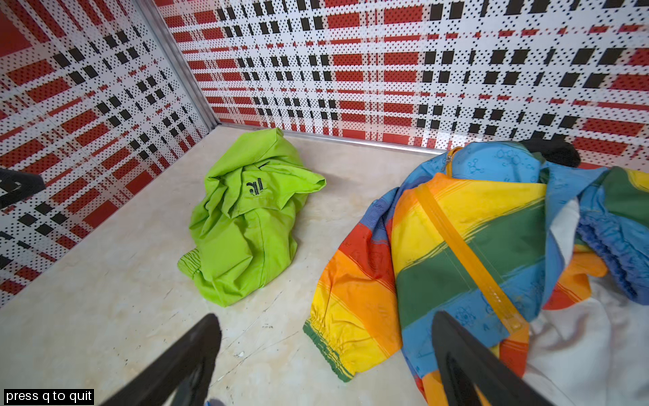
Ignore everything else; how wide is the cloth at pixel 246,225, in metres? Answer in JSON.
{"answer_m": 0.162}
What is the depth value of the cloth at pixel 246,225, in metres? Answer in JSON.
{"answer_m": 0.359}
